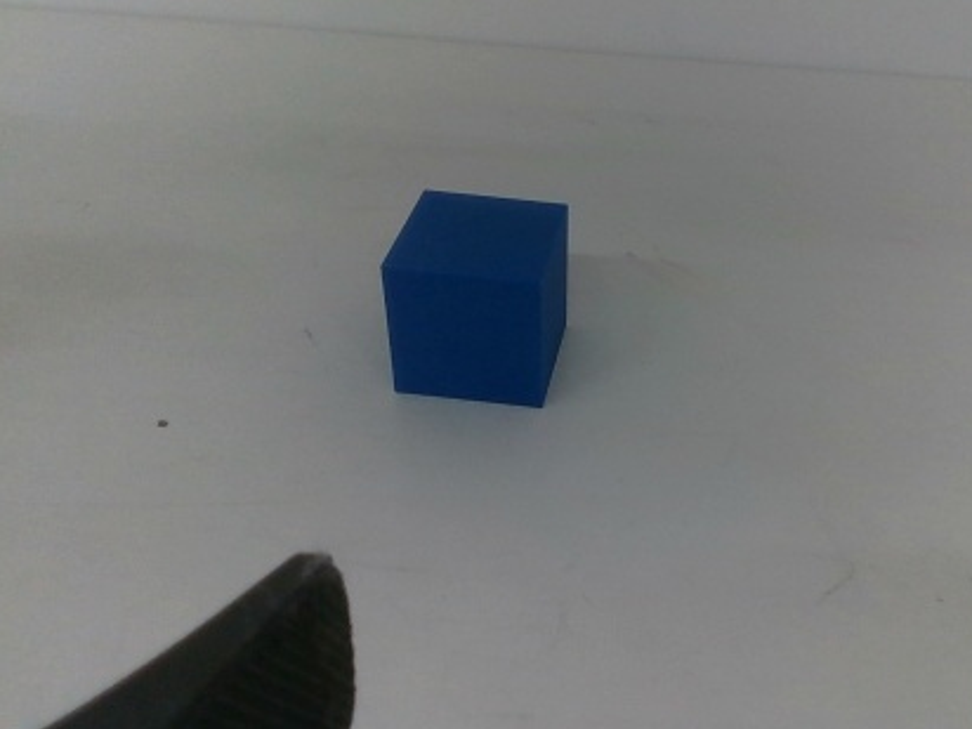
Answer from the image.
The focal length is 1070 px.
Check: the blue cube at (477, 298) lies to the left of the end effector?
Yes

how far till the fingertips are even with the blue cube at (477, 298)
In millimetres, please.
224 millimetres

